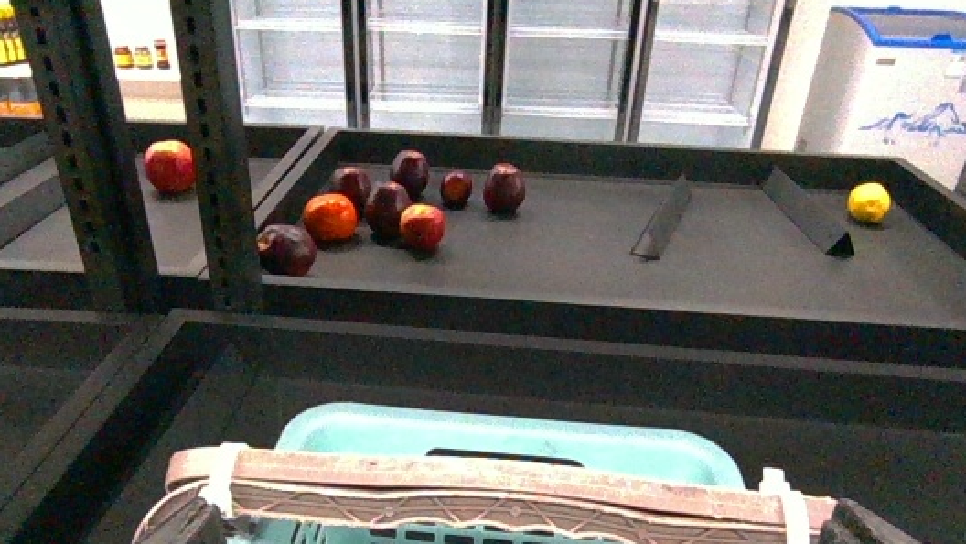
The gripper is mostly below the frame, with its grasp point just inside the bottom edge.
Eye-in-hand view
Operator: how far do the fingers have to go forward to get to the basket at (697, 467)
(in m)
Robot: I'd say 0.278 metres.
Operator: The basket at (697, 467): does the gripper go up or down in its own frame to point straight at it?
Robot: Move the gripper down.
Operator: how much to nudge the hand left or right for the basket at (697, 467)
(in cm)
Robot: I'd say 14.4 centimetres to the right.
